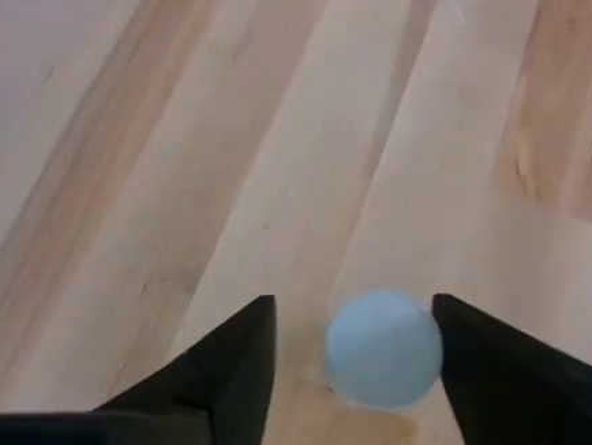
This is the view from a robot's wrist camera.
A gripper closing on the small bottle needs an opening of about 2.5 centimeters.
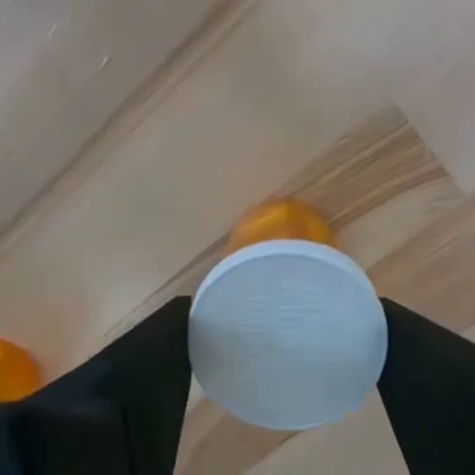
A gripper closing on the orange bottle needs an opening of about 4.3 centimeters.
